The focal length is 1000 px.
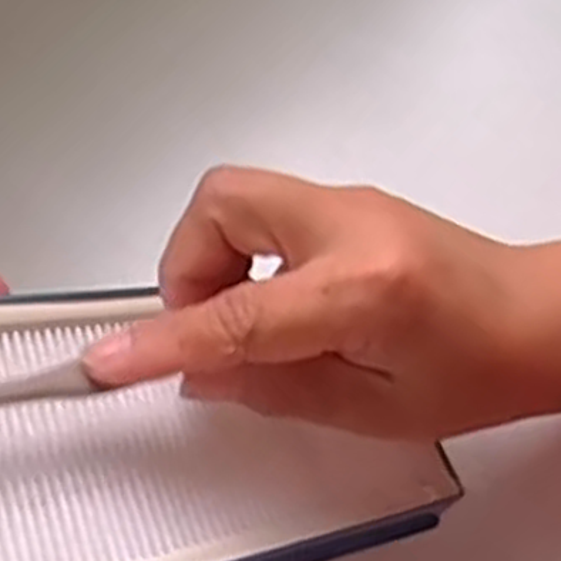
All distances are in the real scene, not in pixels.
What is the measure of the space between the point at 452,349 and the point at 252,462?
0.234ft

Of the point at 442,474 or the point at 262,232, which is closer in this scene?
the point at 262,232

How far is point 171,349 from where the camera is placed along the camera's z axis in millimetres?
249

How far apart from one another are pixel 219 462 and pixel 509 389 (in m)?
0.082

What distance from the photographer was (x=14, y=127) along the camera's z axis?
61.8 centimetres

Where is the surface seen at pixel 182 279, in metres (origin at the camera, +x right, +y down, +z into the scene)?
(-0.025, -0.001, 0.264)

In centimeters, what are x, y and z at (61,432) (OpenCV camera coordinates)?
(-5.5, 3.8, 26.4)

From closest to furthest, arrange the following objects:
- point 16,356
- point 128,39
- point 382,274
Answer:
point 382,274 → point 16,356 → point 128,39

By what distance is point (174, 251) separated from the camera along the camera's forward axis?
0.861ft

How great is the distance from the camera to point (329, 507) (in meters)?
0.291

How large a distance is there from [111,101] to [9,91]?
0.203ft

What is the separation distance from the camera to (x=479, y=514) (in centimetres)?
34.3

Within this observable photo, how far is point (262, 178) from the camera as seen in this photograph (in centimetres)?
25.8

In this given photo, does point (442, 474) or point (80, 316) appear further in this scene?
point (442, 474)

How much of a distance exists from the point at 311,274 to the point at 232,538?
0.074m

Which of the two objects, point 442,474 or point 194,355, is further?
point 442,474

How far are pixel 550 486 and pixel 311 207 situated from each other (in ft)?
0.473

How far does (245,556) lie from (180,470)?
0.029 metres

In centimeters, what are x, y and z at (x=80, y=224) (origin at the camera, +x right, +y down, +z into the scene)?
(-12.6, -3.6, 64.1)

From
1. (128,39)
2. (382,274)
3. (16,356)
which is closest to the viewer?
(382,274)

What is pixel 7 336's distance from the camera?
27.3 centimetres

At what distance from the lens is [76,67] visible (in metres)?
0.607

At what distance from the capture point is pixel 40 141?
0.623 m
